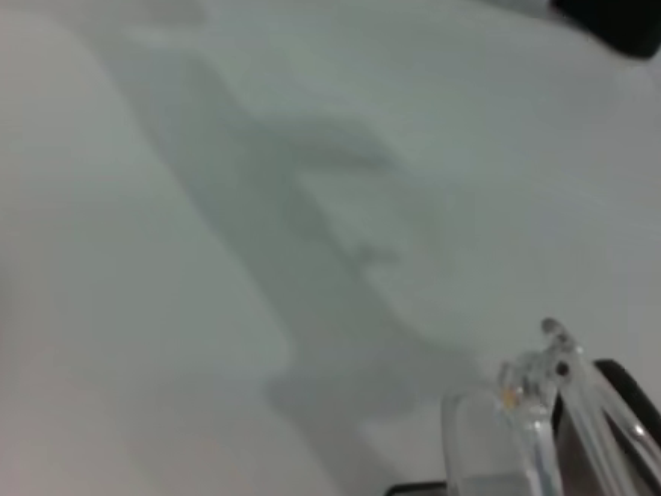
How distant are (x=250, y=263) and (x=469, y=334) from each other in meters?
0.101

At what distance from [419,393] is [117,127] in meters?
0.182

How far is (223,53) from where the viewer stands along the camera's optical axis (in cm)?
50.8

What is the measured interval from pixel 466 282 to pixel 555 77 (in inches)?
11.23

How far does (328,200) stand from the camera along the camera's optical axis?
1.430 feet

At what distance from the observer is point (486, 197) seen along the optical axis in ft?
1.616

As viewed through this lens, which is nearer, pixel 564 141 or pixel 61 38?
pixel 61 38

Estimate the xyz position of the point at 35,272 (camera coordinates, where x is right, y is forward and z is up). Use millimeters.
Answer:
(-106, 331, -9)

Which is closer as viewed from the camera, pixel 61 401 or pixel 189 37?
pixel 61 401

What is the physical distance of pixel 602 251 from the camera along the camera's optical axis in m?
0.493

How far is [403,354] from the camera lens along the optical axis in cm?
37.3

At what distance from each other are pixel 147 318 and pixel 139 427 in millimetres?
49

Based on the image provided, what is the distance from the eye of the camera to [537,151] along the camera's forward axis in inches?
21.92

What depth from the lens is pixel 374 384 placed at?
353 mm

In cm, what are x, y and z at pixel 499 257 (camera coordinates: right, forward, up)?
(8.4, 45.2, -0.5)

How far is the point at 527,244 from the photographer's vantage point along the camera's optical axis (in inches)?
18.55

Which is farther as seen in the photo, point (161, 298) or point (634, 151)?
point (634, 151)

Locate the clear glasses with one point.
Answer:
(564, 454)
